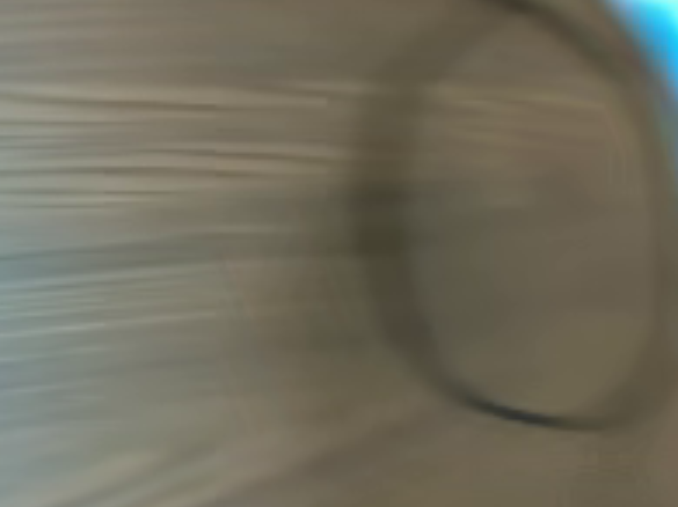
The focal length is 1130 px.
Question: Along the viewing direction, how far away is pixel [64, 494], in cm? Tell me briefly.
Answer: The camera is separated from pixel [64, 494] by 46.2 cm.

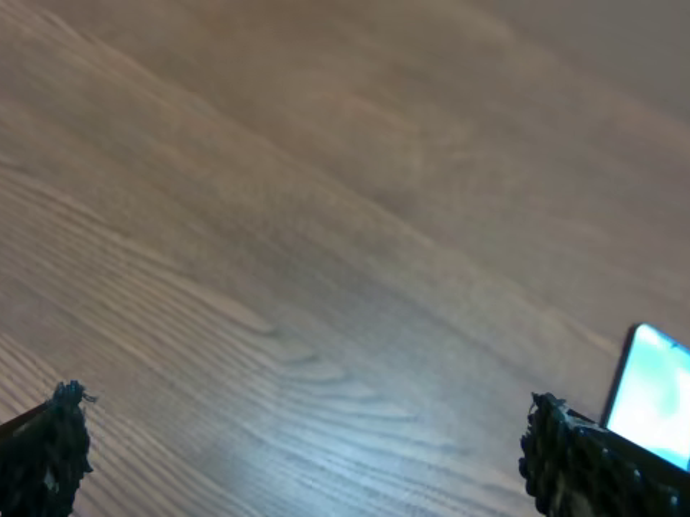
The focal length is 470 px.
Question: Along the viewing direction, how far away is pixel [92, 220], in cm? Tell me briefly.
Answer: The camera is separated from pixel [92, 220] by 39.3 cm.

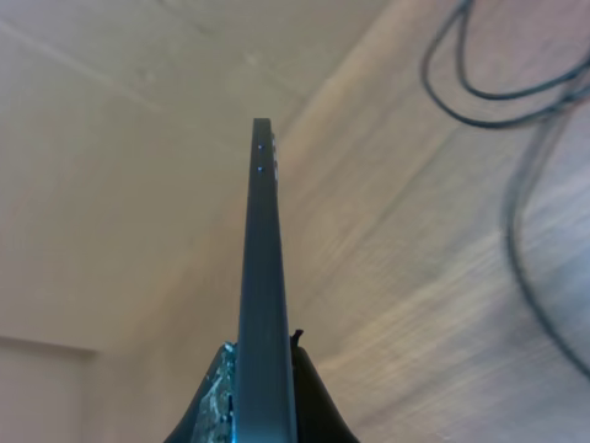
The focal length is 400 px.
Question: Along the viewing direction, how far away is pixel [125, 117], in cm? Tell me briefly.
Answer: The camera is separated from pixel [125, 117] by 58.2 cm.

